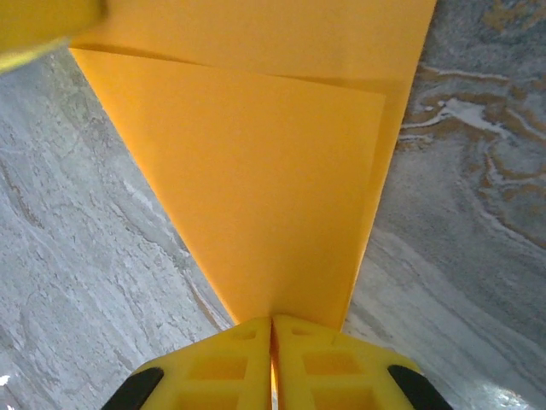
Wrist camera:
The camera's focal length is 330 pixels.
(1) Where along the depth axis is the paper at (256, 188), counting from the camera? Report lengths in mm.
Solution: roughly 82 millimetres
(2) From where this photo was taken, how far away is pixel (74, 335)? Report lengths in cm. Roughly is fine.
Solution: roughly 15 centimetres
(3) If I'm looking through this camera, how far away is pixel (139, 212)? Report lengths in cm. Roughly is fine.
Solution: roughly 11 centimetres
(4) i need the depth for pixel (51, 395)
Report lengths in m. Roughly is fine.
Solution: roughly 0.17 metres
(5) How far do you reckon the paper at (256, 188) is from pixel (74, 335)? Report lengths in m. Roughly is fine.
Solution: roughly 0.12 metres
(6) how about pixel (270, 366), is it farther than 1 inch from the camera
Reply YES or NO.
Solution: YES
